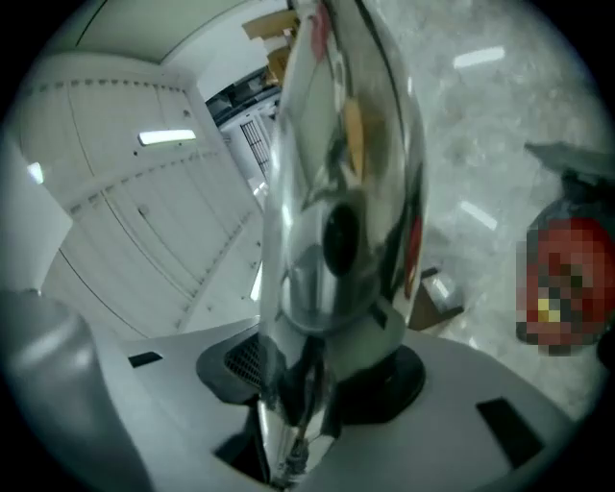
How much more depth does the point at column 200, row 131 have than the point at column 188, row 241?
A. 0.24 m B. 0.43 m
B
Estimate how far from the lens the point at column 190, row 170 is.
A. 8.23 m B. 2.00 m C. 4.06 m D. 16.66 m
B
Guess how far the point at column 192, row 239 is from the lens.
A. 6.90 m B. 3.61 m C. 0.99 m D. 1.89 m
D
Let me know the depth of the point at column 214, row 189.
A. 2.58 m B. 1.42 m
A
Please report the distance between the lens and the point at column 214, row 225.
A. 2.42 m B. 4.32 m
A
